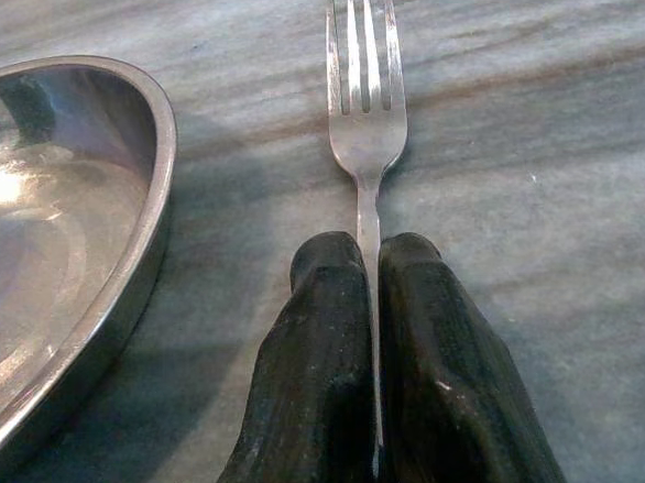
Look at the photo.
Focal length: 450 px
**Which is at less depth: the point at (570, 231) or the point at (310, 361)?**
The point at (310, 361) sits closer.

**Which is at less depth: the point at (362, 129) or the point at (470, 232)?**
The point at (470, 232) sits closer.

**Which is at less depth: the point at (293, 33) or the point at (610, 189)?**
The point at (610, 189) sits closer.

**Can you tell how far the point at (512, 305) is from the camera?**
Roughly 8.7 cm.

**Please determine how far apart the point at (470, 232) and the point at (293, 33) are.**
Close to 11.4 cm.

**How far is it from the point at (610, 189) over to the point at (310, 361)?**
8.0 cm or so.

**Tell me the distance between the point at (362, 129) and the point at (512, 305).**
Around 6.8 cm.

